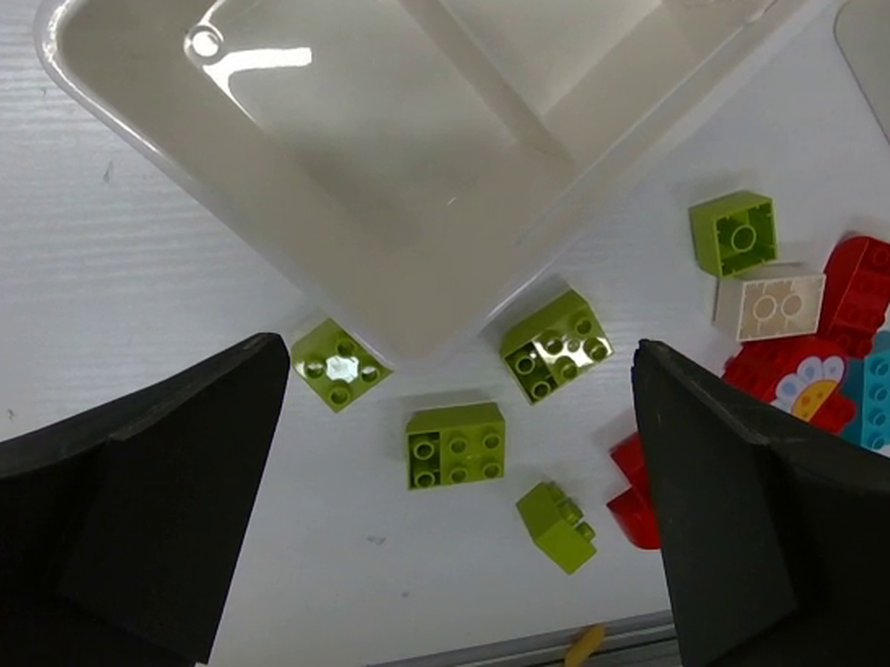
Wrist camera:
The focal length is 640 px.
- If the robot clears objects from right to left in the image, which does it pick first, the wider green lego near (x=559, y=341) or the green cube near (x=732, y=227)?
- The green cube.
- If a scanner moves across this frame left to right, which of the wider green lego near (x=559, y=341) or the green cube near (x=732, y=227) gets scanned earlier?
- The wider green lego.
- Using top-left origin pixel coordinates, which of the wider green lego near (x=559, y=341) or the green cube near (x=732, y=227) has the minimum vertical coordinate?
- The green cube.
